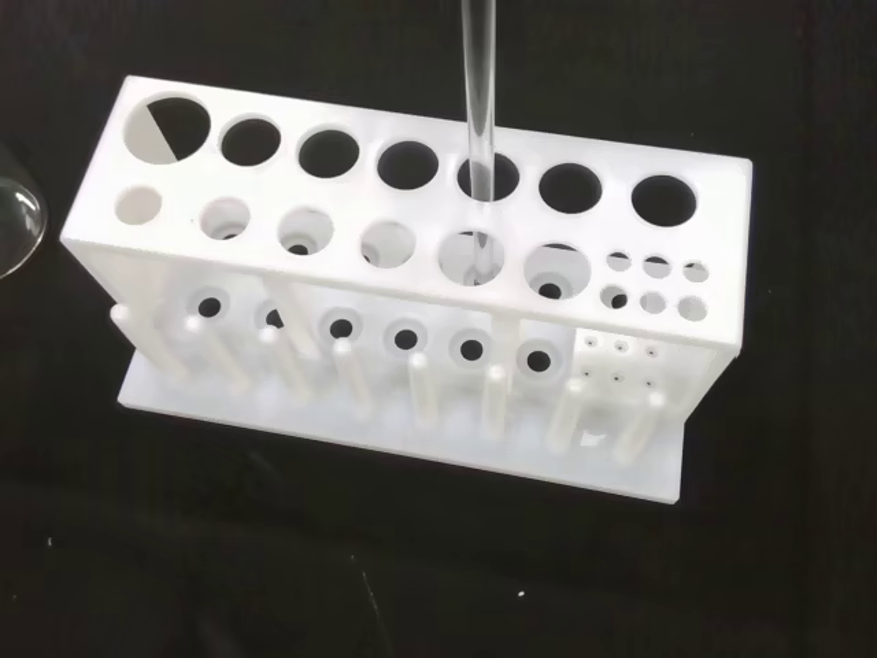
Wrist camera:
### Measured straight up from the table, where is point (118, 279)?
about 2.3 inches

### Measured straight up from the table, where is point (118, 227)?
about 3.4 inches

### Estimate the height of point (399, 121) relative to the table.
about 3.5 inches

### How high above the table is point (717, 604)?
about 0.0 inches

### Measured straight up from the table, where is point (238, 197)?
about 3.4 inches

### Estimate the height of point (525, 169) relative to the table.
about 3.5 inches

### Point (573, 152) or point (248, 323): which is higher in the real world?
point (573, 152)

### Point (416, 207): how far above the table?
about 3.5 inches

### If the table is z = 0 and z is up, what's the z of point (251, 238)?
about 3.5 inches

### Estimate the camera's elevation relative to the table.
about 13.0 inches

